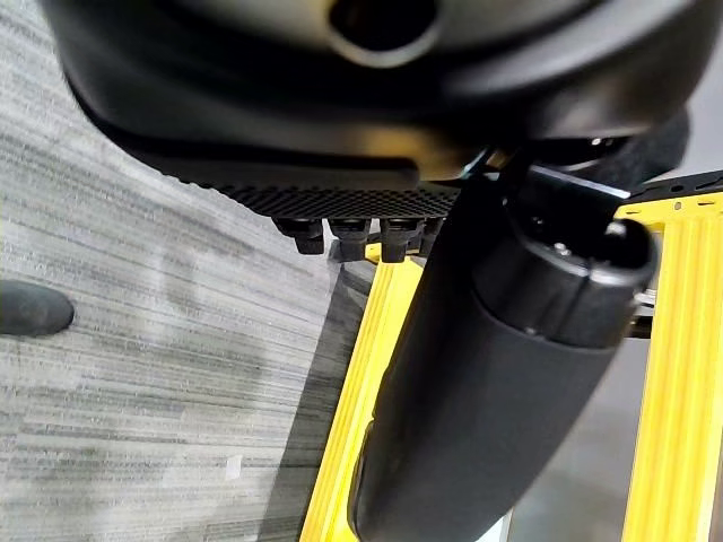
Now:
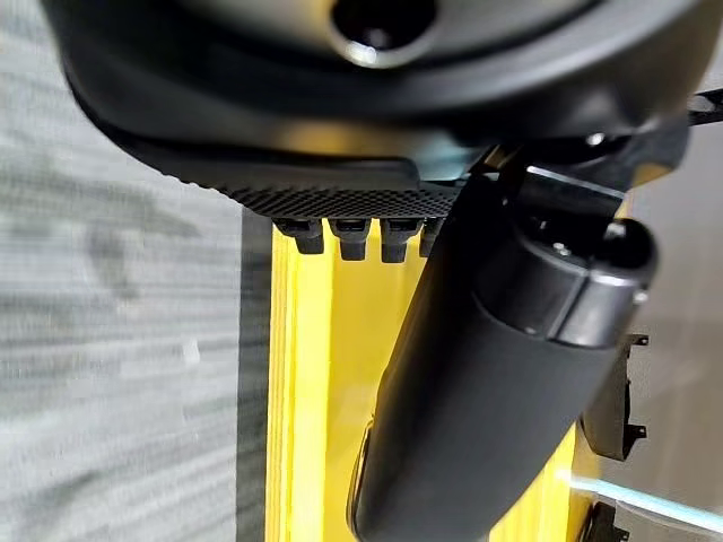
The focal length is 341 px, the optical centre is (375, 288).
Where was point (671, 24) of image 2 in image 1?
on the gripper
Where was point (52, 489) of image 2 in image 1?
out of view
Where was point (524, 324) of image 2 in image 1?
on the gripper
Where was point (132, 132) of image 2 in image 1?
on the gripper
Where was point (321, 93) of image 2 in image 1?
on the gripper
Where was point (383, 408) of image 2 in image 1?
on the gripper
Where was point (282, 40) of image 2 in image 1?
on the gripper
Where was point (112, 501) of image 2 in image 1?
out of view
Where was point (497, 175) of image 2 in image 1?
on the gripper
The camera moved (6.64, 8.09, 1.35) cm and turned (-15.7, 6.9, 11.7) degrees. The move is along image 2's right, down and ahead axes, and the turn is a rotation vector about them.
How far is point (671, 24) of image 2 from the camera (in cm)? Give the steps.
Same point in image 1: it moves with the camera, so can't triangulate
Depth ≈ 3.6 cm
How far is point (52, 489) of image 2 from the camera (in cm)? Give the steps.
Same point in image 1: out of view, so can't triangulate
Depth ≈ 48.1 cm
